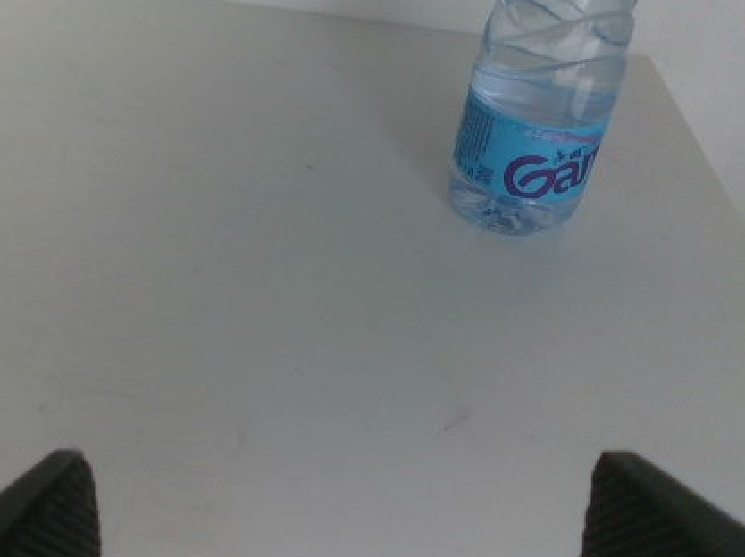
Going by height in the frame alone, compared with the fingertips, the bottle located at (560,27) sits higher.
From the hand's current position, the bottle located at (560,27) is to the right.
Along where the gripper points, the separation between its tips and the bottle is 26.0 centimetres.
